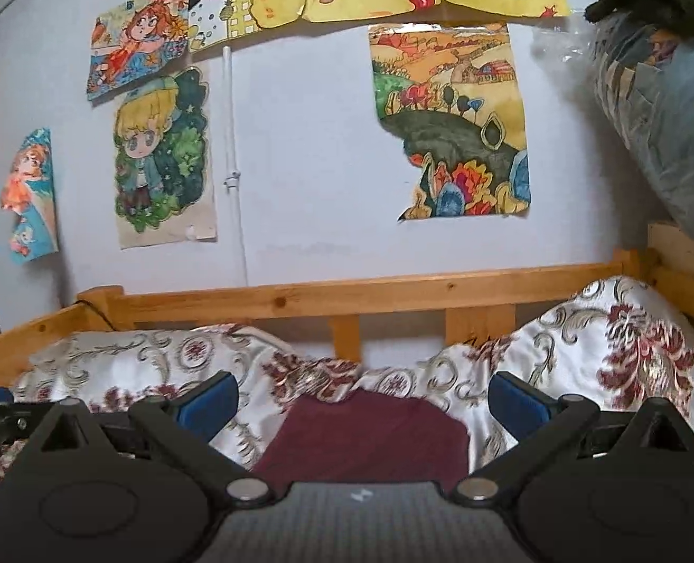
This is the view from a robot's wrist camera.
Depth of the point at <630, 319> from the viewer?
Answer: 0.40 metres
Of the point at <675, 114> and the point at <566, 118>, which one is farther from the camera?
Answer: the point at <566, 118>
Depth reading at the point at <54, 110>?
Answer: 0.73 metres
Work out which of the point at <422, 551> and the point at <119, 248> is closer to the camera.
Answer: the point at <422, 551>
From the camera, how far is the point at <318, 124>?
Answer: 0.65 metres
